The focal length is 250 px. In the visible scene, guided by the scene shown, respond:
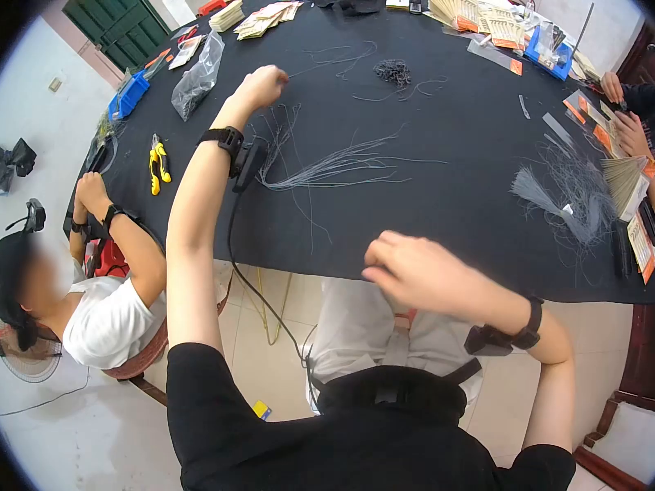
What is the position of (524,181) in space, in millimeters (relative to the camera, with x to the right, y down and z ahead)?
(313, -106, 302)

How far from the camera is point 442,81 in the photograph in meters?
0.37

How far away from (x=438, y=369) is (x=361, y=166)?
0.39m

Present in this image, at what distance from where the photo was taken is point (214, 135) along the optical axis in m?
0.26

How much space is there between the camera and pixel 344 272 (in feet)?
1.11

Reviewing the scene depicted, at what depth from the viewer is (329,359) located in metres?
0.45

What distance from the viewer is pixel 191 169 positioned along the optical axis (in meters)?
0.25

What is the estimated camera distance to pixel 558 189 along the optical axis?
286 millimetres

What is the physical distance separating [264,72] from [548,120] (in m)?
0.54

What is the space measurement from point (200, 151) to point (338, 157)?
202 millimetres

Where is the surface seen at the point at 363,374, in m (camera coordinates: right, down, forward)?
(0.066, 0.241, 0.421)

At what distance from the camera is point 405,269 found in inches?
8.74

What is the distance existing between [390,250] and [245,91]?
293 millimetres

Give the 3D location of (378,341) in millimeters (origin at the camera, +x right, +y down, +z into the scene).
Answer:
(103, 195, 476)

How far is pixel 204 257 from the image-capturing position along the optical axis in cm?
24.2

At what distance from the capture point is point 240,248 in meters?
0.37
